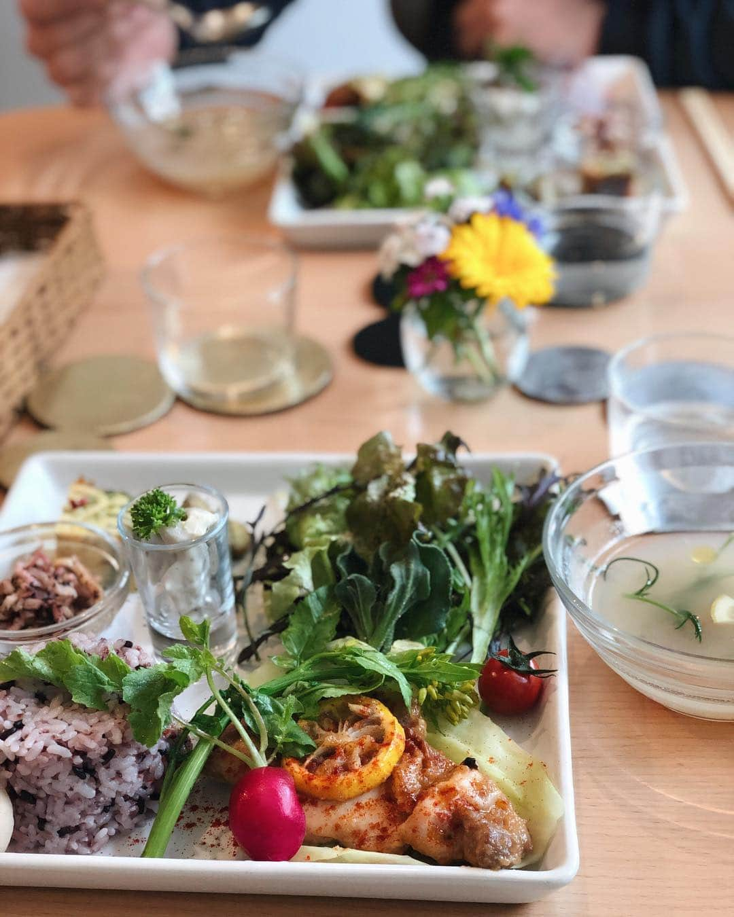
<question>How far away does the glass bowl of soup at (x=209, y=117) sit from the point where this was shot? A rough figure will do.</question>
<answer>I'd say 0.98 m.</answer>
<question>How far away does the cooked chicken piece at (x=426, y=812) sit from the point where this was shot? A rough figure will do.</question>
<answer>I'd say 0.52 m.</answer>
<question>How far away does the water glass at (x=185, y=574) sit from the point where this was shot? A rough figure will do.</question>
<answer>I'd say 0.58 m.</answer>
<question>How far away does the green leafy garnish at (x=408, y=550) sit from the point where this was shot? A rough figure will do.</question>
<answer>I'd say 0.58 m.</answer>
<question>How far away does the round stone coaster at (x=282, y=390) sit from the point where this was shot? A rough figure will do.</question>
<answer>I'd say 0.78 m.</answer>
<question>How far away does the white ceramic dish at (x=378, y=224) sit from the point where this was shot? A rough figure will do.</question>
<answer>I'd say 0.89 m.</answer>
